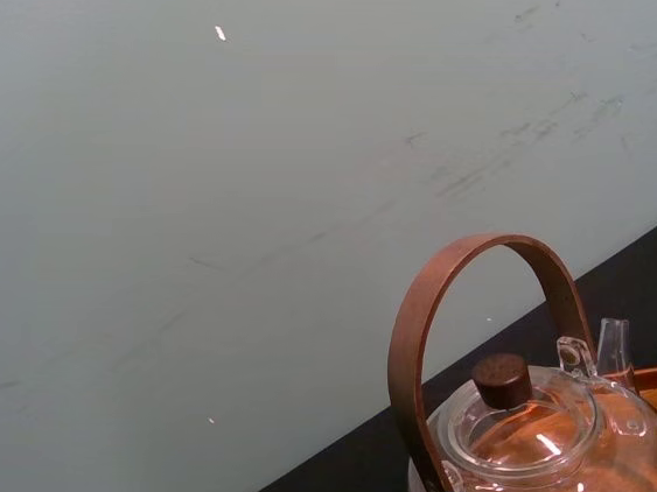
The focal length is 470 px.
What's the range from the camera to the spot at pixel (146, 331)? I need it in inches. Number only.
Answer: 16.3
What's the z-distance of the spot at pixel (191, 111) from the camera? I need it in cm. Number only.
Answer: 38.0
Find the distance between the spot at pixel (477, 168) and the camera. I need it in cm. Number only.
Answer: 45.5
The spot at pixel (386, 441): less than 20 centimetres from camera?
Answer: no
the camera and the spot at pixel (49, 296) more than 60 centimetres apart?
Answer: no
